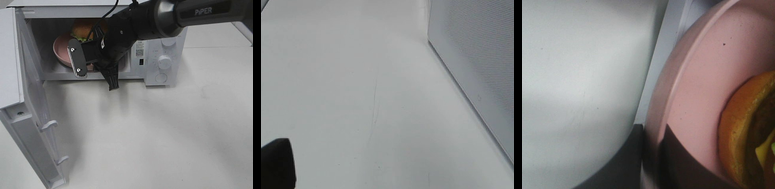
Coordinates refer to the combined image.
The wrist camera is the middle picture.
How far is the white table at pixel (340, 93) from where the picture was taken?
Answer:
41.9 centimetres
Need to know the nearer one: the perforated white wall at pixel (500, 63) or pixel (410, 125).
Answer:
the perforated white wall at pixel (500, 63)
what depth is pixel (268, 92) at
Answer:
41.9 centimetres
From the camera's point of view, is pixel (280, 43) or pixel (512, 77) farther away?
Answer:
pixel (280, 43)
